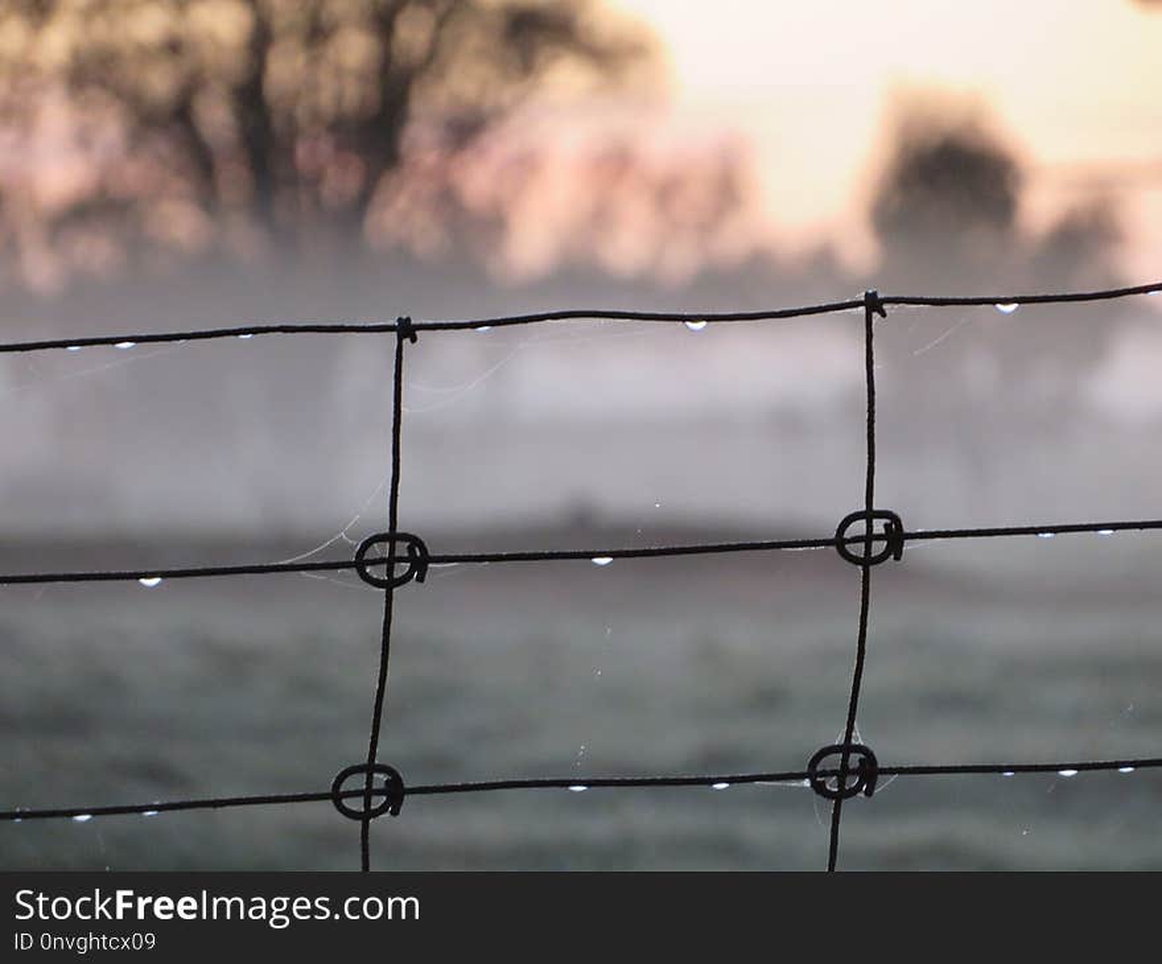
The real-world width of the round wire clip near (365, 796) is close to 0.9 in.
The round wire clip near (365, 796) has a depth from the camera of 31.0 in.
